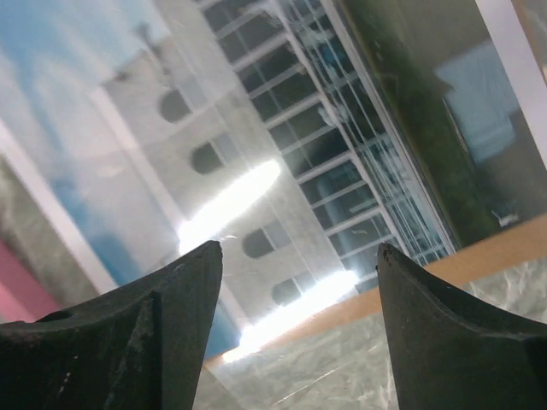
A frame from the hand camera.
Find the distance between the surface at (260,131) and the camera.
Estimated at 0.213 m.
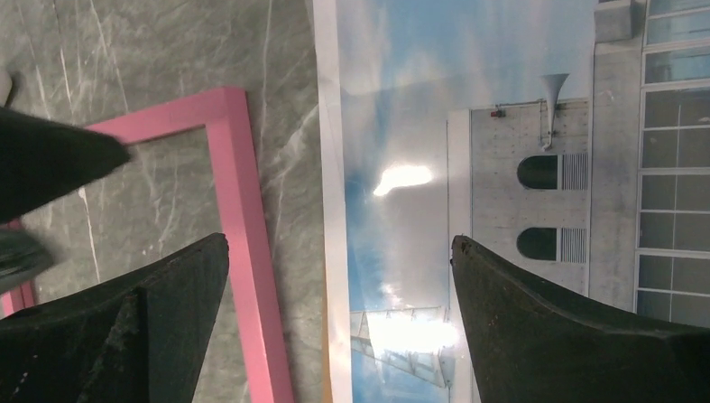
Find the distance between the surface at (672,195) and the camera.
Estimated at 0.169 m.
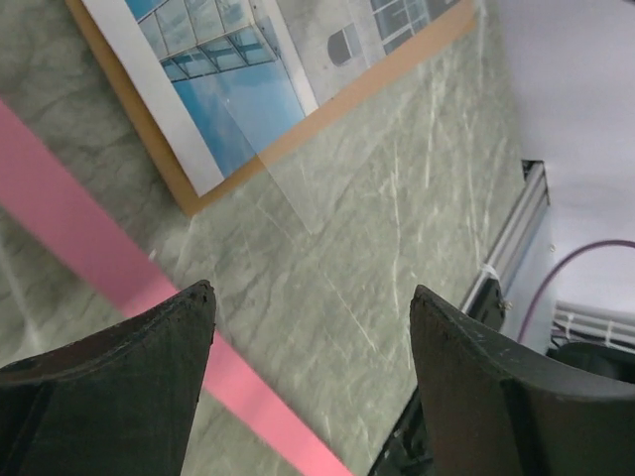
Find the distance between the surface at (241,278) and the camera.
Estimated at 0.217 m.
